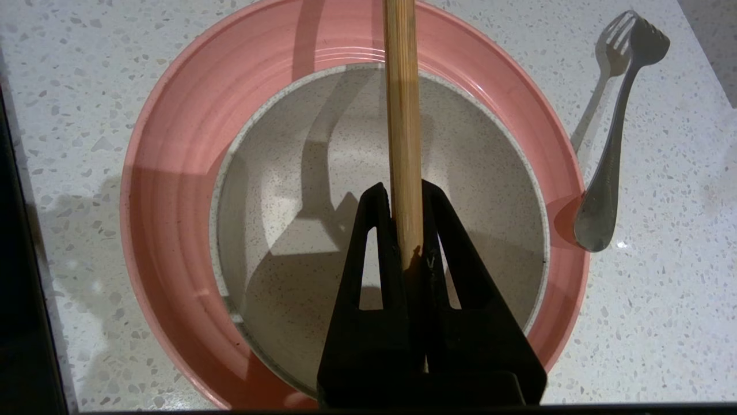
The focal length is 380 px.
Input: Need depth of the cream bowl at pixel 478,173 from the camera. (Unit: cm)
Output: Around 16cm.
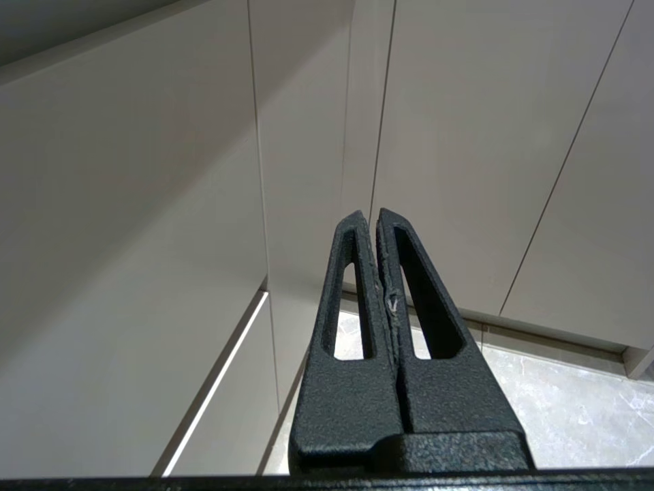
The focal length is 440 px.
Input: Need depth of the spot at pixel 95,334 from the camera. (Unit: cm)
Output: Around 26cm.
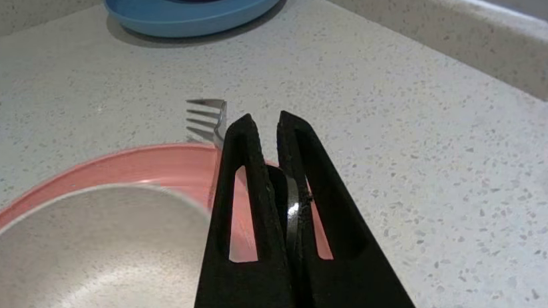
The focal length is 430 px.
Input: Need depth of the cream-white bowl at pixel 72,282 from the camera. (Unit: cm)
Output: Around 20cm.
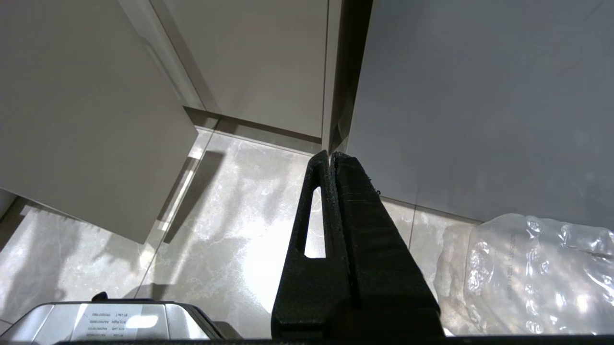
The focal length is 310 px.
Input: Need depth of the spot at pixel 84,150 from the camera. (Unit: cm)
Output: Around 50cm.
